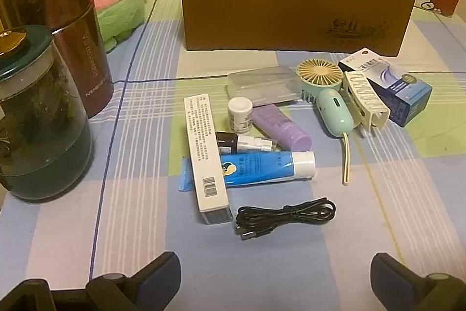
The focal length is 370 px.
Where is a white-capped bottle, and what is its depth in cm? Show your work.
Pixel: (239, 114)
Edge pixels: (240, 96), (240, 134)
Span in the image = 134 - 96 = 38 px
Physical span: about 4.1 cm
Distance = focal length * physical span / span in the image = 370 * 4.1 / 38 = 39.9 cm
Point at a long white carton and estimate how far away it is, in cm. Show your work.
Pixel: (205, 158)
Edge pixels: (191, 163), (220, 157)
Span in the image = sqrt((220 - 191)^2 + (163 - 157)^2) = 30 px
Physical span: about 2.7 cm
Distance = focal length * physical span / span in the image = 370 * 2.7 / 30 = 33.3 cm
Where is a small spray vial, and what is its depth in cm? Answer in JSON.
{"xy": [244, 142], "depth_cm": 38.4}
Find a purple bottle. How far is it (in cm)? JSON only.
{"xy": [282, 126], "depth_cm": 39.7}
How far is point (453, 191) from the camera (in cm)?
38.5
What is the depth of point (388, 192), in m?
0.381
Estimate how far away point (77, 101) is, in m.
0.323
